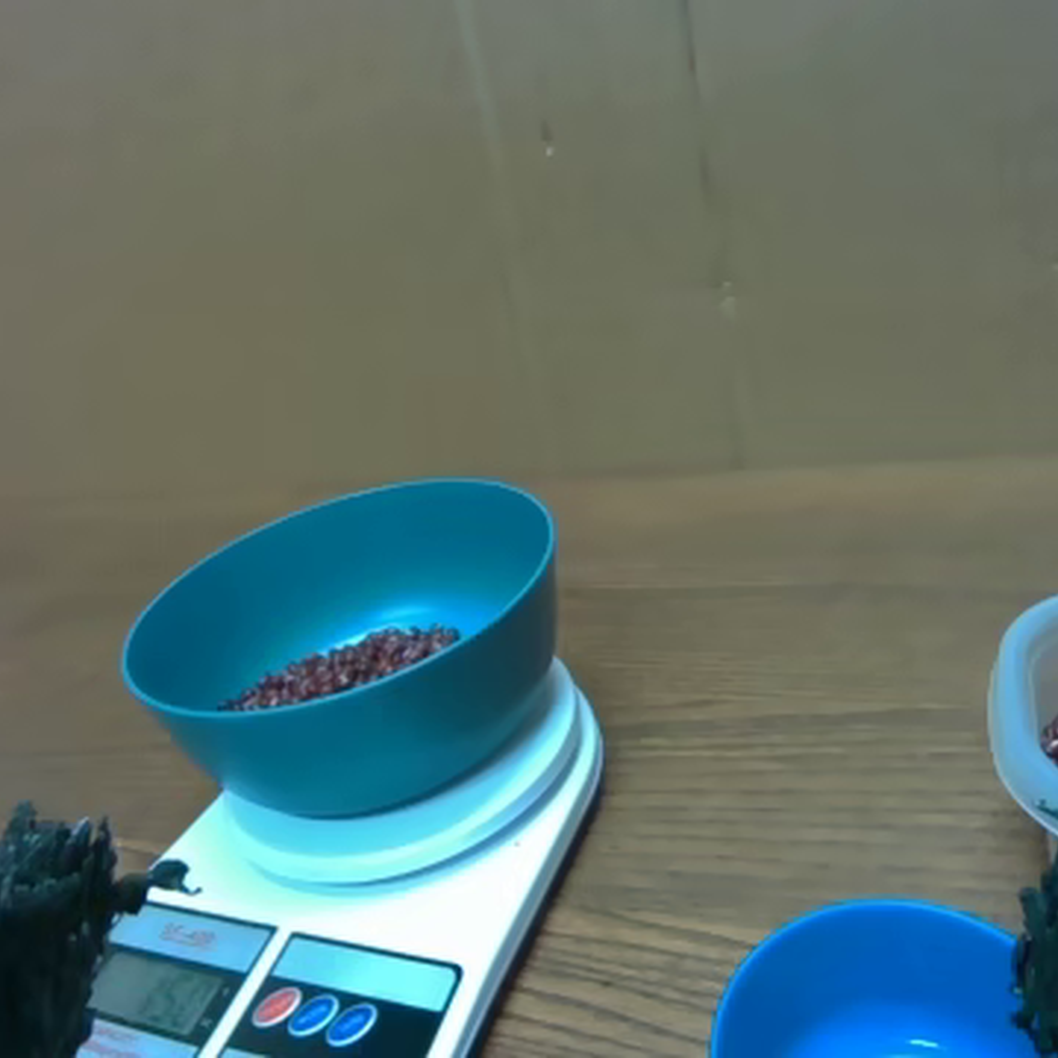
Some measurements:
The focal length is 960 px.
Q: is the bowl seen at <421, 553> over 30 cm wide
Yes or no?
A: No.
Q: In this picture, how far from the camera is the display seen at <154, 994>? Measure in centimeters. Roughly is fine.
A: The depth is 31 cm.
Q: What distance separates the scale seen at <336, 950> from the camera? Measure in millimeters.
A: 311 mm or so.
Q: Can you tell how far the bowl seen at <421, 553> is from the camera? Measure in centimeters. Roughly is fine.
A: It's roughly 45 cm from the lens.
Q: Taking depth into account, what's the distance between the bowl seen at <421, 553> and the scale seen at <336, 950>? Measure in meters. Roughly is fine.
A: Close to 0.18 m.
